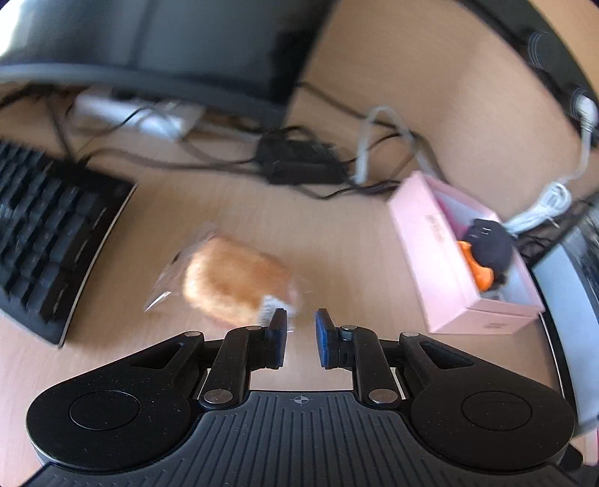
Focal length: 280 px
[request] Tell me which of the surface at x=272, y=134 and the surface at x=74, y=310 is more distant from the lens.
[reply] The farther one is the surface at x=272, y=134.
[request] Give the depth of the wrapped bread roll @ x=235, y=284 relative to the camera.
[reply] It's about 16.2 cm away.
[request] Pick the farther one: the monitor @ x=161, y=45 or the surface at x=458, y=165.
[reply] The surface at x=458, y=165 sits farther back.
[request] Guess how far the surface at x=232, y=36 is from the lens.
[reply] Close to 15.6 cm.
